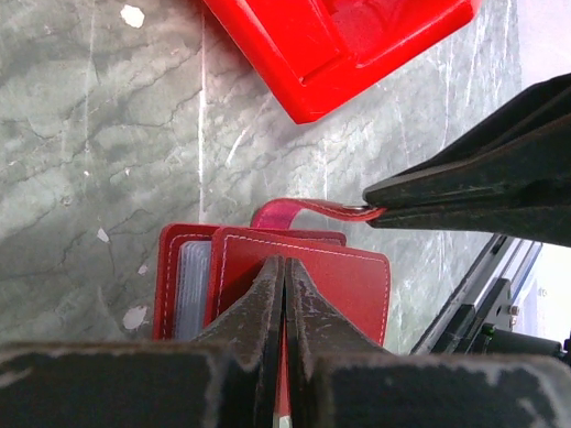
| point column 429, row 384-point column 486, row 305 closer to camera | Point column 429, row 384. |
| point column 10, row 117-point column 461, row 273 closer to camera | Point column 10, row 117. |
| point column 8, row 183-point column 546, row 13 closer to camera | Point column 8, row 183. |
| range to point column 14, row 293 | 112 millimetres. |
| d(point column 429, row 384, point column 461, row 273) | 360 millimetres. |
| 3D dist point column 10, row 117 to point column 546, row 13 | 555 millimetres. |
